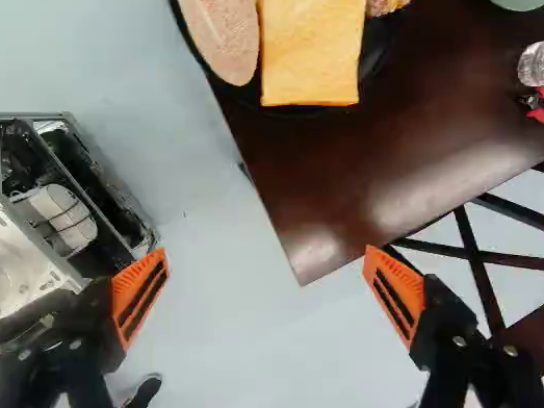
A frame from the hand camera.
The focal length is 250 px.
So how far away from us is the dark plate located at (378, 57) in this picture? In inches, please. The estimated depth of the dark plate located at (378, 57) from the camera is 11.5 inches.
Next: the table located at (380, 164) or the spot at pixel (183, 180), which is closer to the camera? Looking at the table located at (380, 164) and the spot at pixel (183, 180), the camera sits closer to the table located at (380, 164).
Less than 30 inches between the lens and the spot at pixel (529, 65)? Reply YES or NO. YES
Distance to the spot at pixel (294, 398) exceeds distance to the spot at pixel (524, 88) by how much? In inches, please. With the spot at pixel (524, 88) set to zero depth, the spot at pixel (294, 398) sits at 46.4 inches.
What's the camera's distance to the spot at pixel (385, 61)? In inches, please. The camera's distance to the spot at pixel (385, 61) comes out to 11.5 inches.
What's the distance between the dark plate located at (378, 57) and the table located at (380, 164)? In inches, please. Straight-line distance, the dark plate located at (378, 57) to the table located at (380, 164): 5.3 inches.
hey which is further back, the spot at pixel (189, 256) or the spot at pixel (39, 53) Comparing the spot at pixel (189, 256) with the spot at pixel (39, 53), the object at greater depth is the spot at pixel (189, 256).
